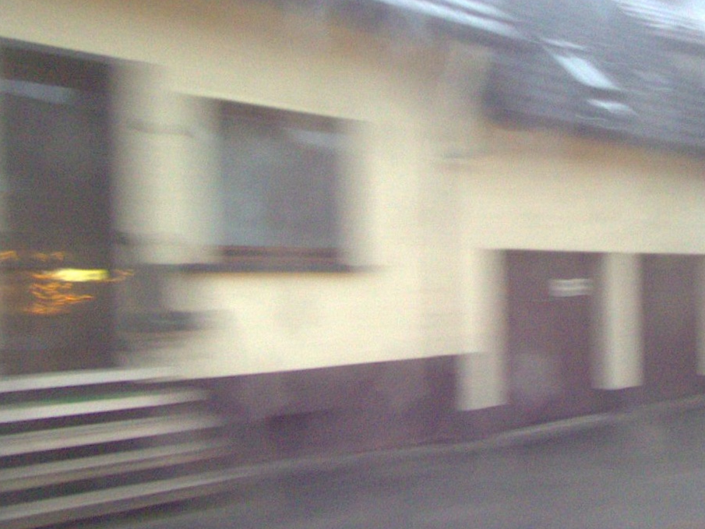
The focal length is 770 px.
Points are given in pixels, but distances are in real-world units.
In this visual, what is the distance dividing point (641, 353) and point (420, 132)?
14.8 feet

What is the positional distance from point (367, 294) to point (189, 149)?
6.65 feet

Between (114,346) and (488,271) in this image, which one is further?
(488,271)

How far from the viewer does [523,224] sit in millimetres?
8493

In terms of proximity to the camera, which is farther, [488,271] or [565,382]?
[565,382]

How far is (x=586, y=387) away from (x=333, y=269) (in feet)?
13.3

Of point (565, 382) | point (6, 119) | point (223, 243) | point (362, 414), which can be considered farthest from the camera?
point (565, 382)

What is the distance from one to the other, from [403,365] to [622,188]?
4.07 m

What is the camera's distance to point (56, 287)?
19.6ft

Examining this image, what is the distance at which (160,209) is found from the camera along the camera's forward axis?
621 cm

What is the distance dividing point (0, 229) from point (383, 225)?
3228 millimetres

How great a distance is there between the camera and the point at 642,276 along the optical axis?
10017mm

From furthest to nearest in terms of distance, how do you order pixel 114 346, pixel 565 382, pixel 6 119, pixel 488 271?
pixel 565 382, pixel 488 271, pixel 114 346, pixel 6 119

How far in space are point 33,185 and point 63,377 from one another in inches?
54.4

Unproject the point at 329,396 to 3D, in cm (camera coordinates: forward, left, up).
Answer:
(696, 20, -114)

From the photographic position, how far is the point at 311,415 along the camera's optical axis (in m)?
6.95

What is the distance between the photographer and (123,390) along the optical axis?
5.83 m

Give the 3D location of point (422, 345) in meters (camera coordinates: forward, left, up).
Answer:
(7.60, -0.71, -0.77)

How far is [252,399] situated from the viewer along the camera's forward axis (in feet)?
21.4

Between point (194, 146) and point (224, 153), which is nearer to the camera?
point (194, 146)

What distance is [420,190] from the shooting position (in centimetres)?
768

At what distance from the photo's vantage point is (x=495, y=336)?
8130mm

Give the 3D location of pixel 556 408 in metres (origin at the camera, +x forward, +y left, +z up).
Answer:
(8.99, -2.44, -1.65)
